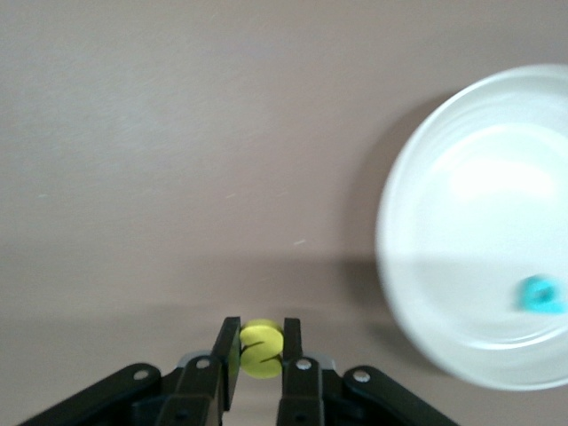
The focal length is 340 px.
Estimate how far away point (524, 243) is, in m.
0.230
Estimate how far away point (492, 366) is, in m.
0.223
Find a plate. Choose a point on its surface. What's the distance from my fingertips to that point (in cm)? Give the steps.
Where the fingertips would meet: pixel (263, 339), depth ≈ 16.4 cm
Plate: pixel (472, 221), depth ≈ 22.6 cm
Ahead = object depth − fingertip depth = 22.6 − 16.4 = 6.2 cm
Right of the fingertips ≈ 13.4 cm
Down from the fingertips ≈ -5.5 cm
Straight-line distance = √(ahead² + right² + down²) = √(6.2² + 13.4² + (-5.5)²) = 15.8 cm
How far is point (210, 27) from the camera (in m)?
0.211
